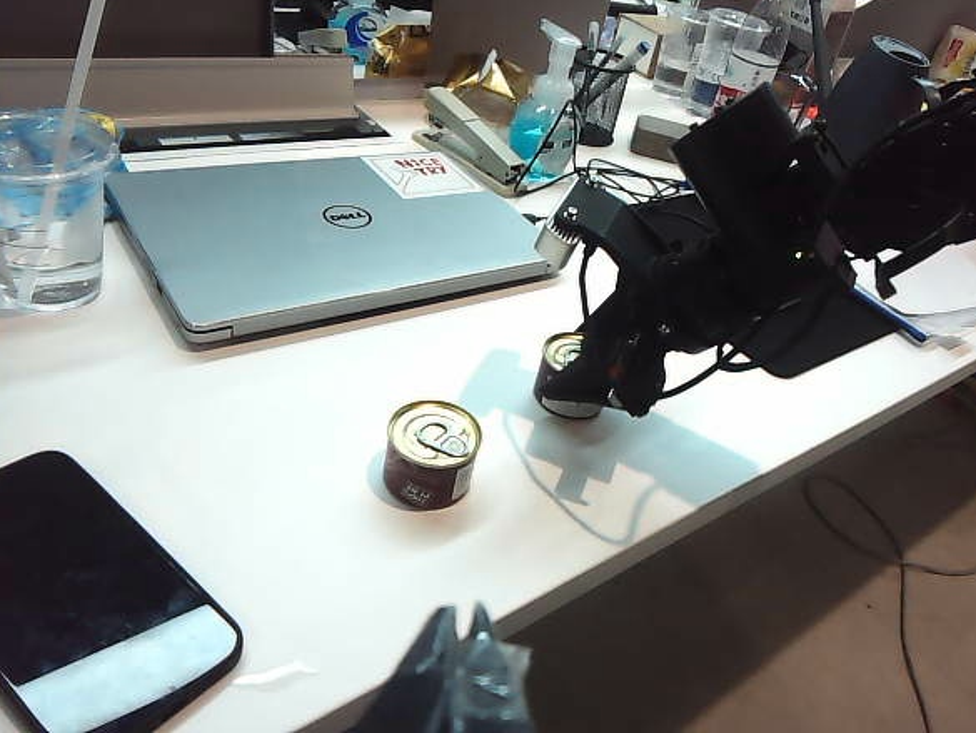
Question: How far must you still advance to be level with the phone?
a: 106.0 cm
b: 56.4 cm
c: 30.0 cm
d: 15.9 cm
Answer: d

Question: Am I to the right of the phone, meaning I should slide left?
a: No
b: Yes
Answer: b

